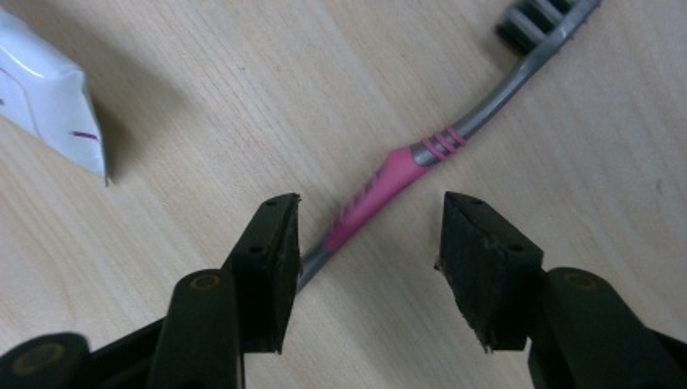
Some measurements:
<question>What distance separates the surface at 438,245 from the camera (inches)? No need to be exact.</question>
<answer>Looks like 4 in.</answer>
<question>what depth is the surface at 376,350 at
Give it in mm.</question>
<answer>Around 121 mm.</answer>
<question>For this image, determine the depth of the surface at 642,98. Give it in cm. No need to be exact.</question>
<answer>About 10 cm from the camera.</answer>
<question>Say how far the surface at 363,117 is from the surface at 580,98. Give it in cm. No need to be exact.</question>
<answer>6 cm</answer>
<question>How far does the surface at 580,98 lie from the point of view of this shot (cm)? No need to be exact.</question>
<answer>The camera is 10 cm from the surface at 580,98.</answer>
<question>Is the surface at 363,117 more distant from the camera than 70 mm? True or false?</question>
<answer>true</answer>
